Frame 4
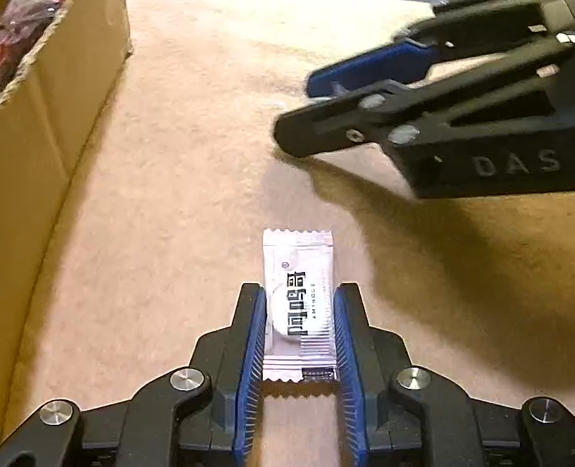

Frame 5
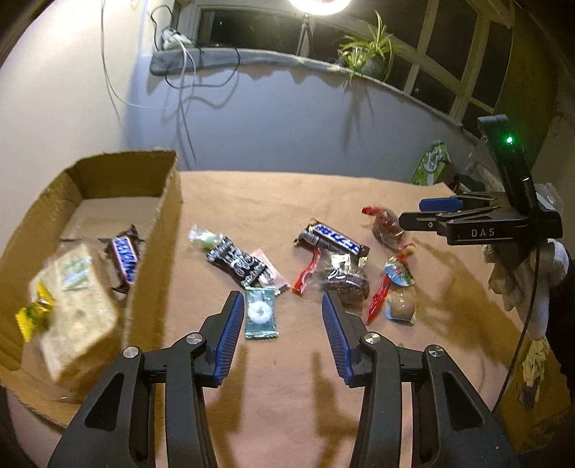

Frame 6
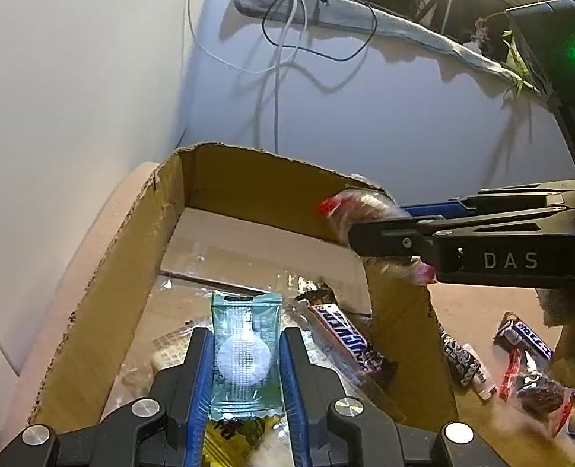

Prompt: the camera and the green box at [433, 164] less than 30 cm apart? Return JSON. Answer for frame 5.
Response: {"answer": false}

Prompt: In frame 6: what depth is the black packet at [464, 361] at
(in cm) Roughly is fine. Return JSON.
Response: {"answer_cm": 24}

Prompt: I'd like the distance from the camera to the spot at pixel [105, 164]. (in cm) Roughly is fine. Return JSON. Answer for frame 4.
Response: {"answer_cm": 16}

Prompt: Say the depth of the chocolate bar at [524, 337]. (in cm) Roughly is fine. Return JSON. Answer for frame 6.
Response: {"answer_cm": 27}

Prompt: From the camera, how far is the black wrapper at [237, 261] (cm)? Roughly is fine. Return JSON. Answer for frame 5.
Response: {"answer_cm": 19}

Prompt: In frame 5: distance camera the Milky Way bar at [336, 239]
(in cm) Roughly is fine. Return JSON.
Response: {"answer_cm": 22}

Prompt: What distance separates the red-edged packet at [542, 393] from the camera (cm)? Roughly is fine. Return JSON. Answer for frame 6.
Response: {"answer_cm": 22}

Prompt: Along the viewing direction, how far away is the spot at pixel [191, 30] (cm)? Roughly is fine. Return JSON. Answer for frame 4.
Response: {"answer_cm": 21}

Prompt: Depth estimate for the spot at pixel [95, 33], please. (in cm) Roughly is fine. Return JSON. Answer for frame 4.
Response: {"answer_cm": 15}

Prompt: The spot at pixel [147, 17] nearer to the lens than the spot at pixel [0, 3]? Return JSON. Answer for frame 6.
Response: {"answer": false}

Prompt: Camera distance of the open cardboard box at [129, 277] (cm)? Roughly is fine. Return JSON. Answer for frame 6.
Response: {"answer_cm": 19}

